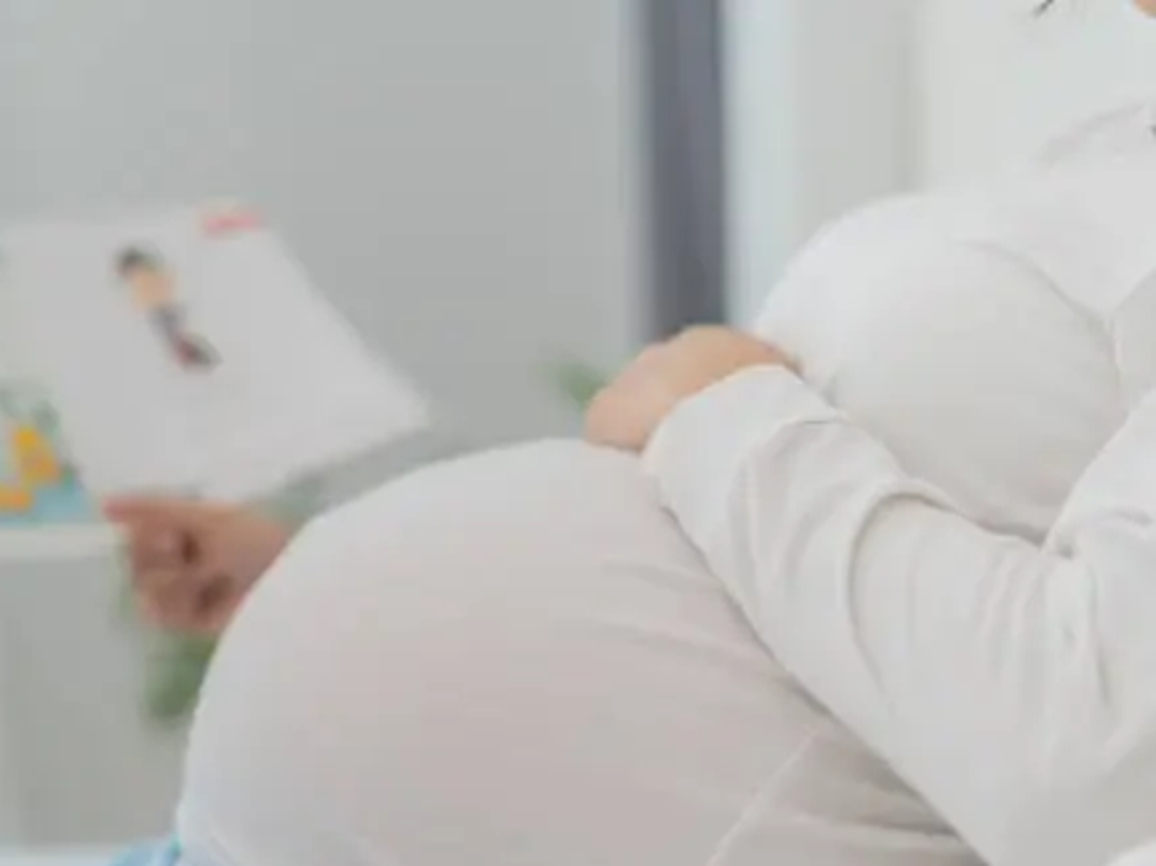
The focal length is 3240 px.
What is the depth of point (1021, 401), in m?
1.433
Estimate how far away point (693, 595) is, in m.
1.452
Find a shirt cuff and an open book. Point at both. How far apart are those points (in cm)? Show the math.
Shirt cuff: at (725, 440), depth ~ 146.6 cm
Open book: at (62, 369), depth ~ 185.4 cm
Difference across the image ~ 33.7 cm
Depth difference = 185.4 - 146.6 = 38.8 cm
Straight-line distance = sqrt(difference across the image**2 + depth difference**2) = sqrt(33.7**2 + 38.8**2) = 51.4 cm
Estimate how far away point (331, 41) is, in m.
2.457
